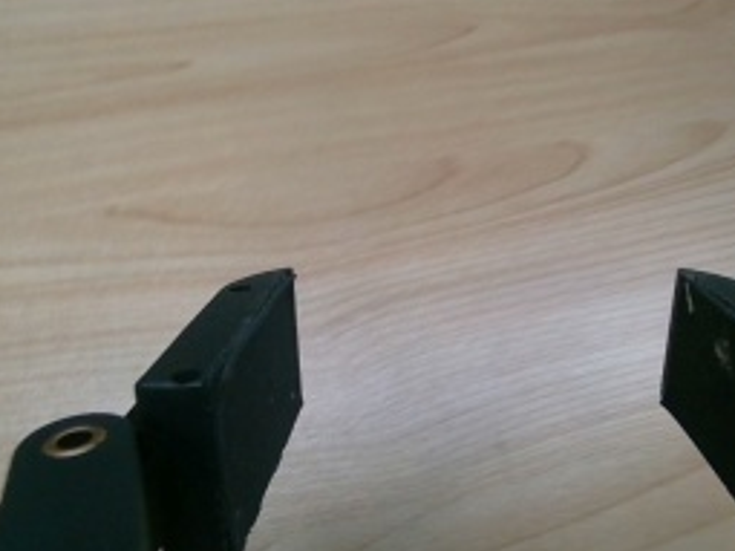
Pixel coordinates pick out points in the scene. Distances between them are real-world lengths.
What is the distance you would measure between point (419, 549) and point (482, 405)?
0.04 metres

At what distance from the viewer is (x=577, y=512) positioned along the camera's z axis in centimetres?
13.4

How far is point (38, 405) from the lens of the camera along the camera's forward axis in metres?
0.15

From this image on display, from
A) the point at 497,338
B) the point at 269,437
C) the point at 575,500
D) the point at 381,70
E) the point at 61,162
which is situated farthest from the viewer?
the point at 381,70

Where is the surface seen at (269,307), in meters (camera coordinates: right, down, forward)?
(-0.013, 0.004, 0.085)

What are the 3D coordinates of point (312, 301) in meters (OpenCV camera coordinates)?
(-0.014, 0.007, 0.161)

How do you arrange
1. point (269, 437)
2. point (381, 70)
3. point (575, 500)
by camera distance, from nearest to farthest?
point (269, 437), point (575, 500), point (381, 70)

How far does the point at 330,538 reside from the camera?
0.13m

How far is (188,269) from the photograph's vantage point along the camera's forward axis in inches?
6.55

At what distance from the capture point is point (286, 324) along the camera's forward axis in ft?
0.30

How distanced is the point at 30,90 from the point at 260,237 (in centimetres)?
9.2

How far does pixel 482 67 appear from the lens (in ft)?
0.68

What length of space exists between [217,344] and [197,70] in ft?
0.51

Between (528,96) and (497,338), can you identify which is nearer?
(497,338)

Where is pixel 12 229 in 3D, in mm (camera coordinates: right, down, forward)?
(-93, -12, 172)

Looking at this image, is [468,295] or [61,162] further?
[61,162]

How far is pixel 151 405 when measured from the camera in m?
0.07

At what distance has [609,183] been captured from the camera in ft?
0.60

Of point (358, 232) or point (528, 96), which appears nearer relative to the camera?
point (358, 232)

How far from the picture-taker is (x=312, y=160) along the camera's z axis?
18.6 centimetres

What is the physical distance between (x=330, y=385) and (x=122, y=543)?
0.10 m

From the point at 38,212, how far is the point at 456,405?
0.12 meters
